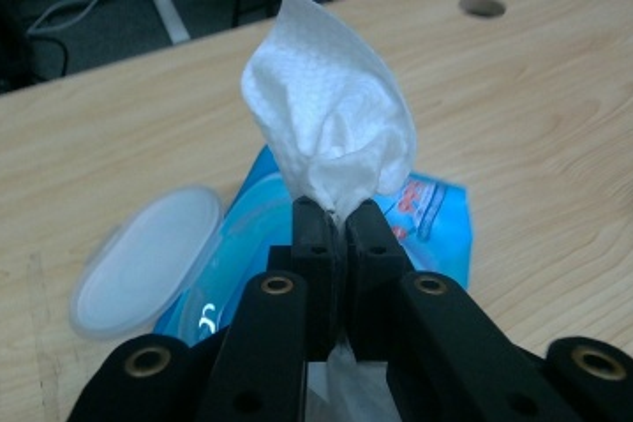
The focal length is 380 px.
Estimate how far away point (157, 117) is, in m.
0.325
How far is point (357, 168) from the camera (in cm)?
10.7
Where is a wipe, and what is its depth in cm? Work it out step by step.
Location: (320, 92)
Opposite edges: (266, 135), (390, 73)
Size in pixels = √((390 − 266)² + (135 − 73)²) = 139 px
Actual size ≈ 4.3 cm
Distance from the camera = focal length × actual size / size in pixels = 380 × 4.3 / 139 = 11.8 cm
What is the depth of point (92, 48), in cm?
141.0
